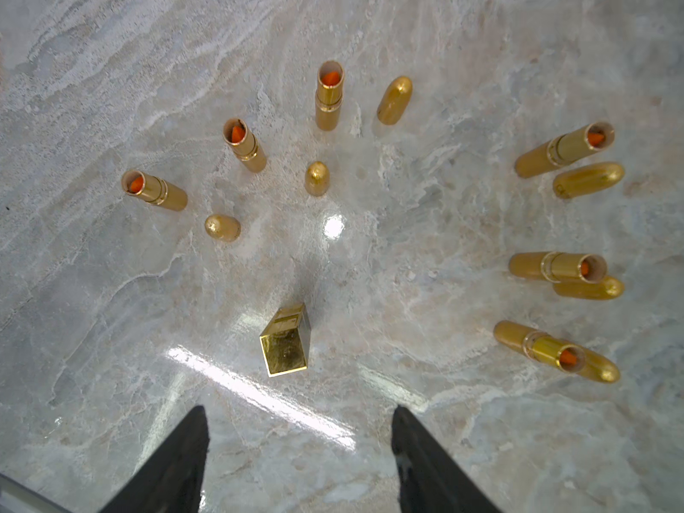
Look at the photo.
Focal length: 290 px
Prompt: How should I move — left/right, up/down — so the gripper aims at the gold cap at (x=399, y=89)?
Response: Right 0.063 metres, then up 0.096 metres.

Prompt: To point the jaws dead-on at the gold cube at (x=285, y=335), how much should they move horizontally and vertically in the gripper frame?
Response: Left 0.011 metres, then down 0.021 metres.

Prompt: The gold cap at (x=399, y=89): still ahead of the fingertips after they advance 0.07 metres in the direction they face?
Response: Yes.

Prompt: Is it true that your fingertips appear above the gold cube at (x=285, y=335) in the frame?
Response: No.

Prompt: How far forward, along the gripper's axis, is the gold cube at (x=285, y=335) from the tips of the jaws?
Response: 0.063 metres.

